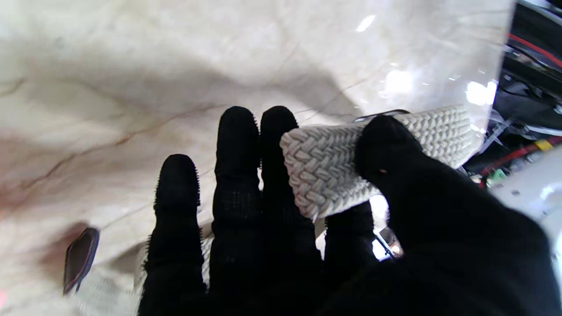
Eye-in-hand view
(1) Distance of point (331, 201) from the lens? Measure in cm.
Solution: 9.4
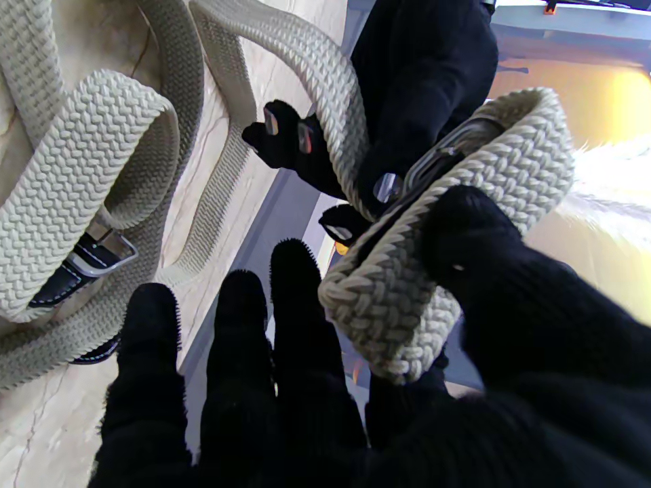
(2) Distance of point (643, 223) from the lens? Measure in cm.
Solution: 56.6
